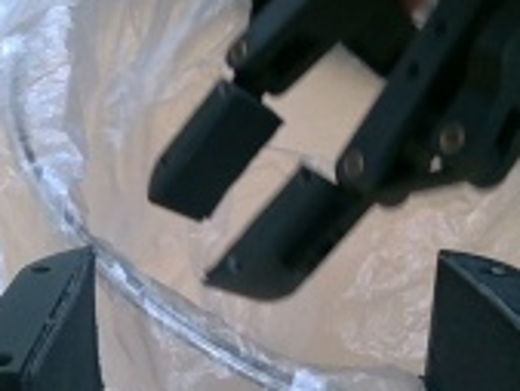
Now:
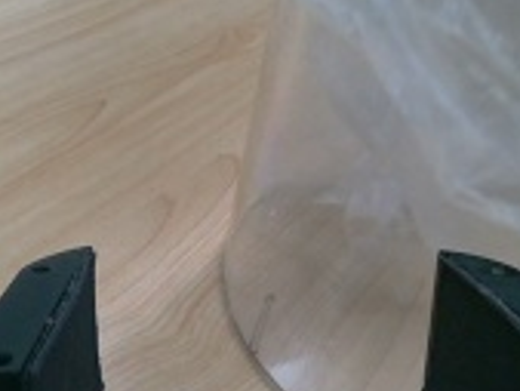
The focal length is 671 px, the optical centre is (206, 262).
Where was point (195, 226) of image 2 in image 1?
out of view
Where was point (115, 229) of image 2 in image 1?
out of view
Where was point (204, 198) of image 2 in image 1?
hidden
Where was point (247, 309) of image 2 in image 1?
out of view
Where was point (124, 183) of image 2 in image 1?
out of view
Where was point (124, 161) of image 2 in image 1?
out of view
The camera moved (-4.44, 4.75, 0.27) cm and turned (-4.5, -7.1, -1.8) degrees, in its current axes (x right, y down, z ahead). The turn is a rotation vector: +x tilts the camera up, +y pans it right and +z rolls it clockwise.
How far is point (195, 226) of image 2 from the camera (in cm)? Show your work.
Match in image 1: out of view, so can't triangulate
Estimated depth ≈ 26.6 cm
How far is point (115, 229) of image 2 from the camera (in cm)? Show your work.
Match in image 1: out of view, so can't triangulate
Estimated depth ≈ 25.7 cm
